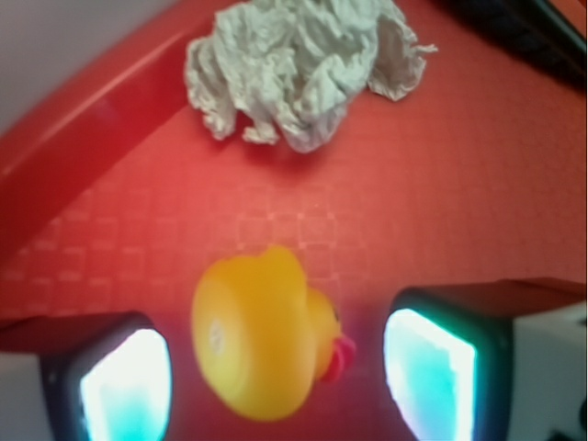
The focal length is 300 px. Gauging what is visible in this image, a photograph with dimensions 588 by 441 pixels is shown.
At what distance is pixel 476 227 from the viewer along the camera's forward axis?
0.087 meters

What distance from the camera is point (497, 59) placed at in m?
0.102

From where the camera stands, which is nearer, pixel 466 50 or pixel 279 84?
pixel 279 84

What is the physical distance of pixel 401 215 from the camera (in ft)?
0.280

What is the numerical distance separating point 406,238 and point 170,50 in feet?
0.270

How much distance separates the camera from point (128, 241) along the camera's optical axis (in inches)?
3.06

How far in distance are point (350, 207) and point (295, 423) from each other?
2.25 inches

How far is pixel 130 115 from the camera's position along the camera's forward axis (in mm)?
80

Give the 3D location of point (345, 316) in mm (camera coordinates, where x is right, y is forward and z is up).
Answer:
(17, 78, -24)

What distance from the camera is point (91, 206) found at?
0.079 m

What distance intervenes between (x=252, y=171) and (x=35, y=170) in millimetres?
55

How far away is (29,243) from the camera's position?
0.249 feet

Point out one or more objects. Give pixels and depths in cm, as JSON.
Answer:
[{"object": "duck", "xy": [262, 335], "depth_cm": 5.3}]

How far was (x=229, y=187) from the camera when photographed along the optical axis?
8.3 centimetres

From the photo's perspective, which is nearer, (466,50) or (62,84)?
(62,84)

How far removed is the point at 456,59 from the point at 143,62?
0.331ft

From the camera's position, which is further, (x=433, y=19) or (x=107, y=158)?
(x=433, y=19)

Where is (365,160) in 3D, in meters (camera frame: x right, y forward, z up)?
(0.025, 0.088, 0.019)
